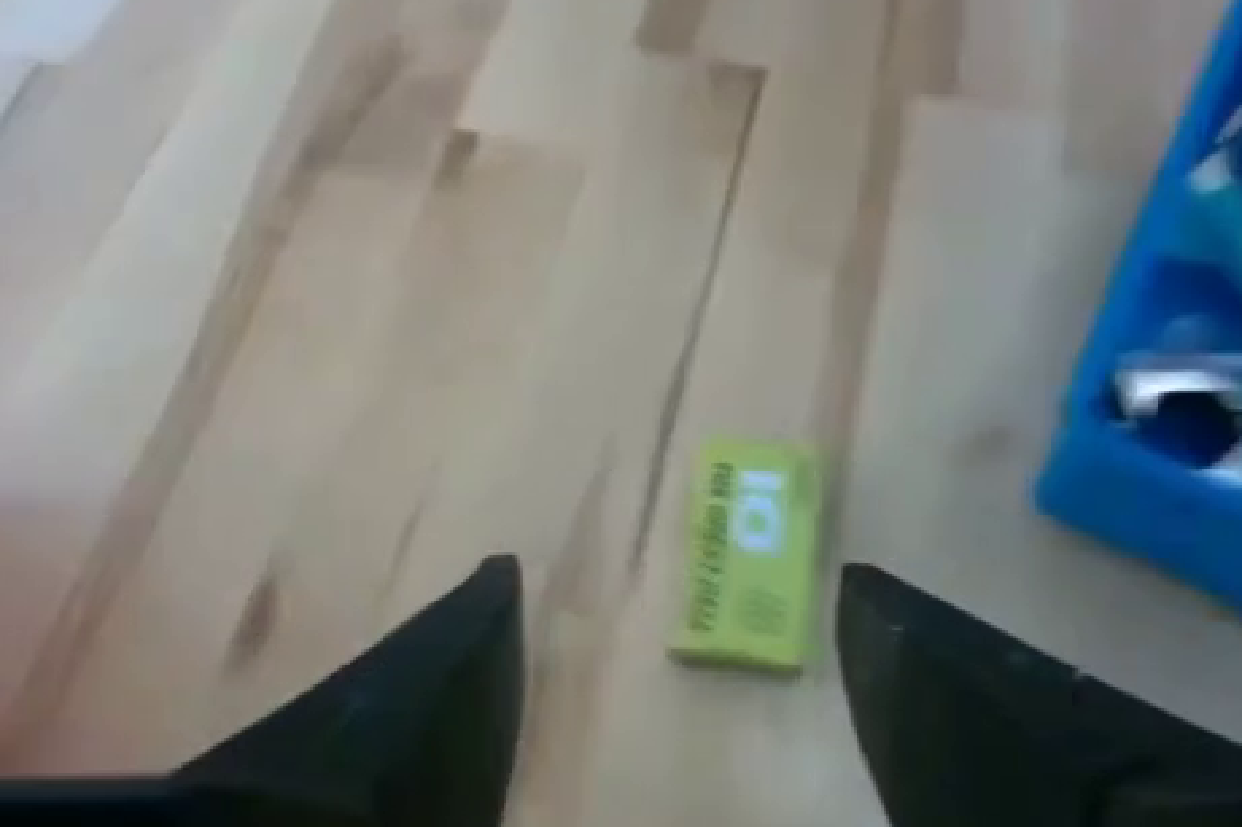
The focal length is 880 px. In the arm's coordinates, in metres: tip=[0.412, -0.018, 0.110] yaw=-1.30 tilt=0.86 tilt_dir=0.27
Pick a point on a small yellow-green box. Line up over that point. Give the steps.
Small yellow-green box: pixel (744, 626)
Where the gripper would land: (648, 752)
Offset right in the image ≈ 0.022 m
Offset up in the image ≈ 0.025 m
Image right, in the arm's axes = (cos(yaw), sin(yaw)) = (cos(-1.30), sin(-1.30)) = (0.267, -0.964)
Image up, in the arm's axes = (-sin(yaw), cos(yaw)) = (0.964, 0.267)
Move = offset right · image right + offset up · image up = 0.022 · (0.267, -0.964) + 0.025 · (0.964, 0.267) = (0.030, -0.015) m
Goal = tip + move = (0.412, -0.018) + (0.030, -0.015) = (0.442, -0.033) m
Length of the move = √(0.030² + (-0.015)²) = 0.034 m
Lined up to begin with (within 0.02 m)? 0.034 ≥ 0.02, so no
